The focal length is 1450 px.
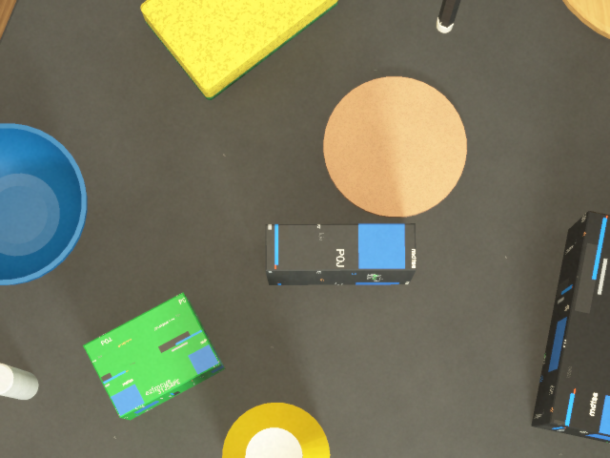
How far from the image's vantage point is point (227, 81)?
0.924 metres

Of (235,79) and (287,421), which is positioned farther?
(235,79)

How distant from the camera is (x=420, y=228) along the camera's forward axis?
0.924 m

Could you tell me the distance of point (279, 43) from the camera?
931 mm

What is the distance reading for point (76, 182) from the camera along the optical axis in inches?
35.47

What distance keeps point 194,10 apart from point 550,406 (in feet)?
1.078

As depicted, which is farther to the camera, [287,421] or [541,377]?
[541,377]

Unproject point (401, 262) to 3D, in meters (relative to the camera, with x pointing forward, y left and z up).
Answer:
(0.850, -0.057, -0.020)

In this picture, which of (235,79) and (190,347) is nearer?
(190,347)

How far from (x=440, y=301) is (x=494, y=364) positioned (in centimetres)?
5.1

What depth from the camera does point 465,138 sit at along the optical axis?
929 millimetres

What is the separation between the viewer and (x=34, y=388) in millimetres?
898

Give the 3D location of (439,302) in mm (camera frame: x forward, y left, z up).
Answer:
(916, -85, -47)

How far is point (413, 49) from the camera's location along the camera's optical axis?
37.11 inches

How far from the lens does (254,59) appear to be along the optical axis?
3.026ft

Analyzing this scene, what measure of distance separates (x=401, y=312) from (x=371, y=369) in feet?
0.134

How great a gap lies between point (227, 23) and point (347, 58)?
83 mm

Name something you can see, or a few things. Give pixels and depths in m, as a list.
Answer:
- cylinder (17, 383): 0.846 m
